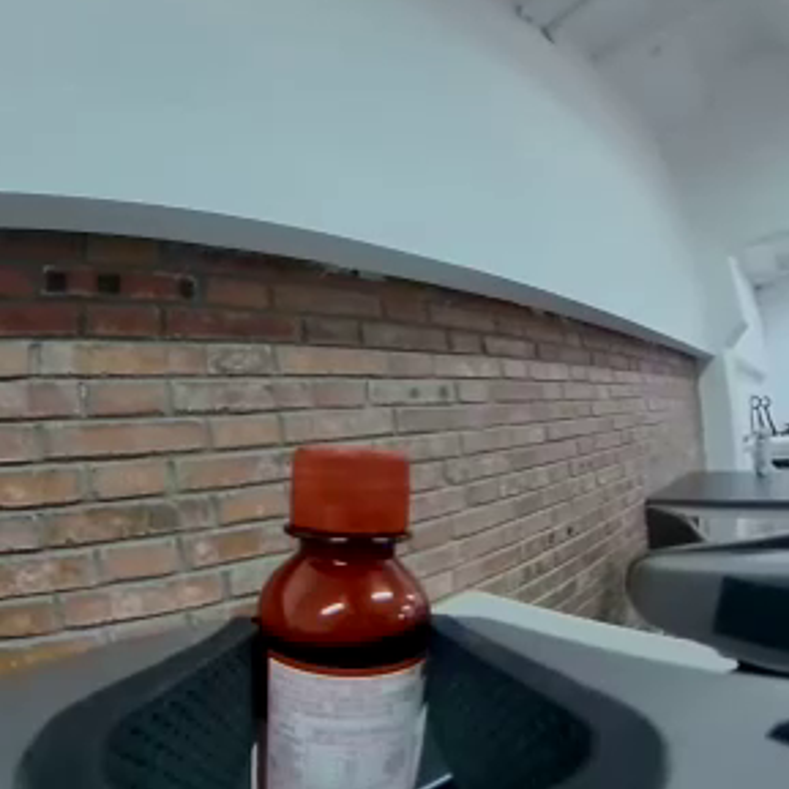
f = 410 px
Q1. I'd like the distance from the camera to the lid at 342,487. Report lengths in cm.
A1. About 9.2 centimetres.

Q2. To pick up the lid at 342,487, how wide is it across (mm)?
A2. About 27 millimetres.

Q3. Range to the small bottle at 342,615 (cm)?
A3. About 8.5 centimetres.

